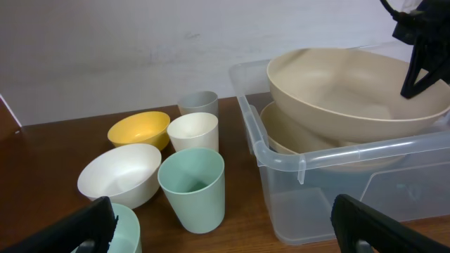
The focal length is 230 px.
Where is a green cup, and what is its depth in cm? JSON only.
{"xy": [191, 173], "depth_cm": 29.5}
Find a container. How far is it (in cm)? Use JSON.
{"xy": [403, 188], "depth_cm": 20.6}
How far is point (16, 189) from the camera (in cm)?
39.0
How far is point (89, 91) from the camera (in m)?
0.588
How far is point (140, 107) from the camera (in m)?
0.617
